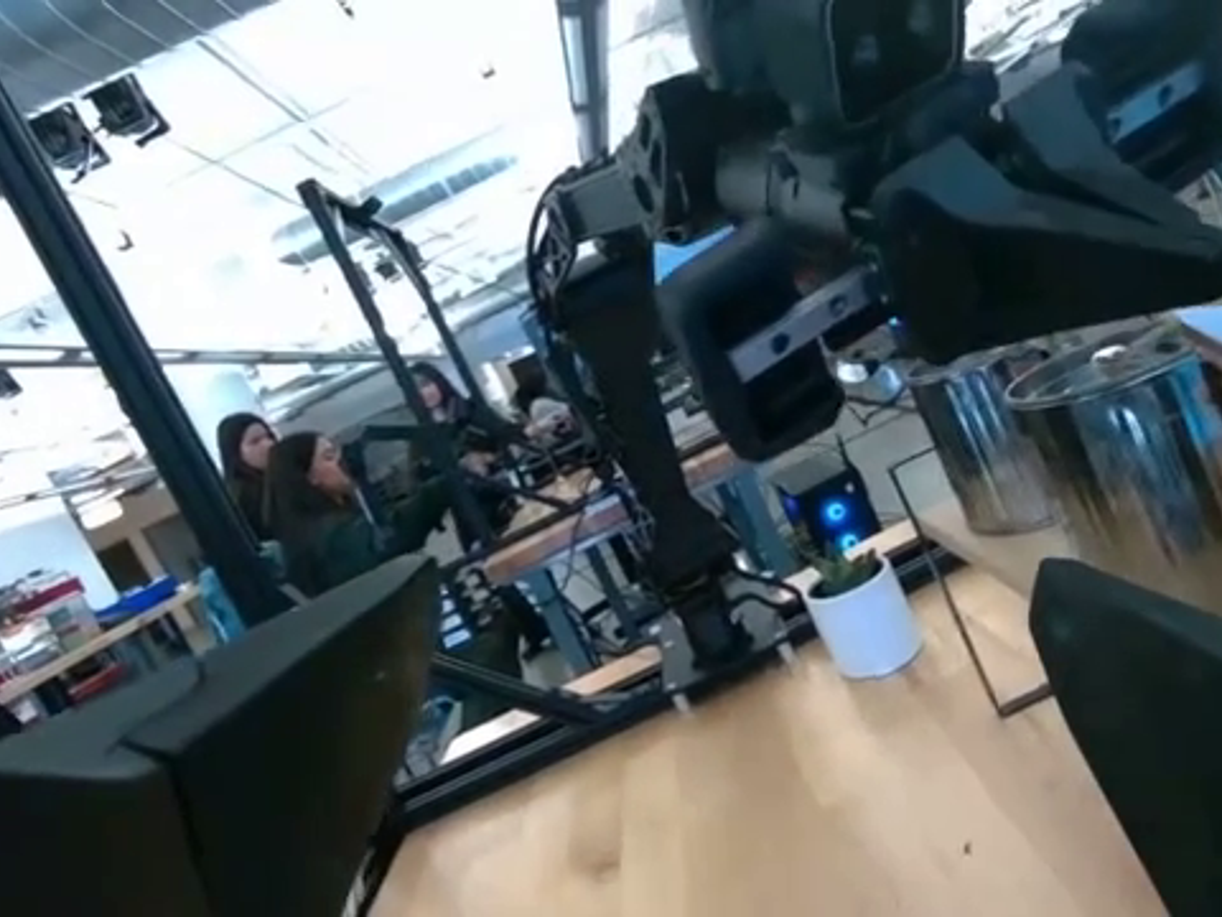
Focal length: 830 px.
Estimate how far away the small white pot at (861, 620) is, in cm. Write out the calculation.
True size ~ 7.2 cm
Edge pixels: (825, 643), (909, 606)
Apparent size = sqrt((909 - 825)**2 + (643 - 606)**2) = 92 px
Depth = focal length * true size / apparent size = 830 * 7.2 / 92 = 65.0 cm
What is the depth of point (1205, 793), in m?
0.08
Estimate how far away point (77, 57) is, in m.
2.62
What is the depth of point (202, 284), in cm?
490.3
